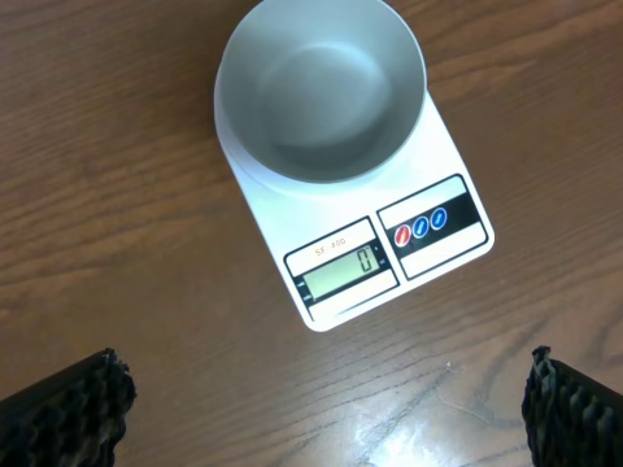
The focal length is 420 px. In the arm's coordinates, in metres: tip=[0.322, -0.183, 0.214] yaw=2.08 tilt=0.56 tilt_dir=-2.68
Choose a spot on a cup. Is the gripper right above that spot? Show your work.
Cup: pixel (323, 69)
Spot straight below the gripper: (322, 311)
Gap right in the image ≈ -0.001 m
Gap up in the image ≈ 0.164 m
Image right, in the arm's axes = (cos(yaw), sin(yaw)) = (cos(2.08), sin(2.08)) = (-0.487, 0.873)
Image up, in the arm's axes = (-sin(yaw), cos(yaw)) = (-0.873, -0.487)
Move = gap right × image right + gap up × image up = -0.001 × (-0.487, 0.873) + 0.164 × (-0.873, -0.487) = (-0.143, -0.081) m
New position = tip + move = (0.322, -0.183) + (-0.143, -0.081) = (0.179, -0.264) m
Length of the move = √((-0.143)² + (-0.081)²) = 0.164 m
Lined up (within 0.02 m)? 0.164 ≥ 0.02, so no
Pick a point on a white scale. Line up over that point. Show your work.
White scale: pixel (367, 234)
Spot straight below the gripper: (322, 311)
Gap right in the image ≈ 0.032 m
Gap up in the image ≈ 0.055 m
Image right, in the arm's axes = (cos(yaw), sin(yaw)) = (cos(2.08), sin(2.08)) = (-0.487, 0.873)
Image up, in the arm's axes = (-sin(yaw), cos(yaw)) = (-0.873, -0.487)
Move = gap right × image right + gap up × image up = 0.032 × (-0.487, 0.873) + 0.055 × (-0.873, -0.487) = (-0.064, 0.001) m
New position = tip + move = (0.322, -0.183) + (-0.064, 0.001) = (0.258, -0.182) m
Length of the move = √((-0.064)² + 0.001²) = 0.064 m
Lined up to begin with (within 0.02 m)? 0.064 ≥ 0.02, so no
